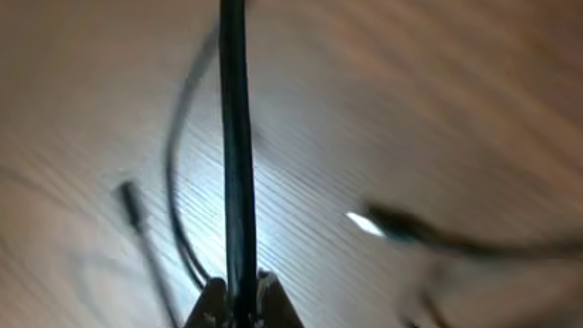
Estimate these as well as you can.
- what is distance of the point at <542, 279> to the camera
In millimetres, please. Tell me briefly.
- 256 mm, roughly.
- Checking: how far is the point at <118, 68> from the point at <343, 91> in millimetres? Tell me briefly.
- It comes to 142 mm.
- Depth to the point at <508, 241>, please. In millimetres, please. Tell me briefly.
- 255 mm, roughly.
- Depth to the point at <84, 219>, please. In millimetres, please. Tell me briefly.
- I'd say 311 mm.
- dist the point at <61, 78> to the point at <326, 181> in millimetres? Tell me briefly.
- ~188 mm
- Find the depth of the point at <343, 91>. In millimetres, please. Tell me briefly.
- I'd estimate 255 mm.
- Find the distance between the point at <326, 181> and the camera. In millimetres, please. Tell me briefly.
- About 268 mm.
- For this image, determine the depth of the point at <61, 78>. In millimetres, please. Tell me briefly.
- It's about 291 mm away.
